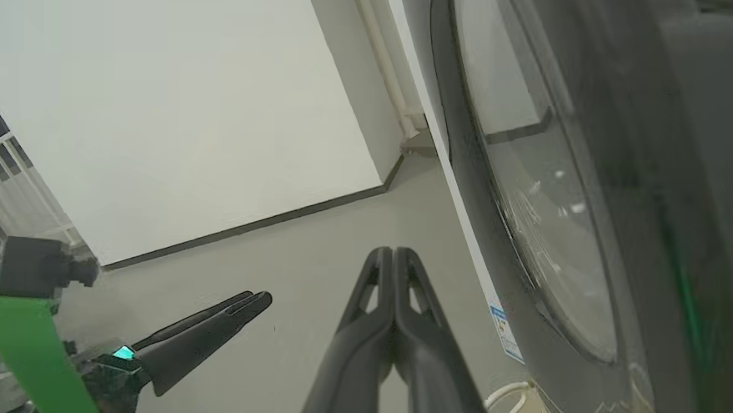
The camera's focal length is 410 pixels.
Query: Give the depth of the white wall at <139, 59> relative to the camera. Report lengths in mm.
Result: 1683
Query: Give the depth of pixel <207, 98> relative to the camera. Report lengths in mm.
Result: 1709
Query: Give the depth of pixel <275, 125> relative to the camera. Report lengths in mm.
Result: 1693
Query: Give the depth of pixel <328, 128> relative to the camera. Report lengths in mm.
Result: 1648
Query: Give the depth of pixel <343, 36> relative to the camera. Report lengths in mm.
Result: 1620
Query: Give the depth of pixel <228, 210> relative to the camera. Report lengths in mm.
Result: 1843
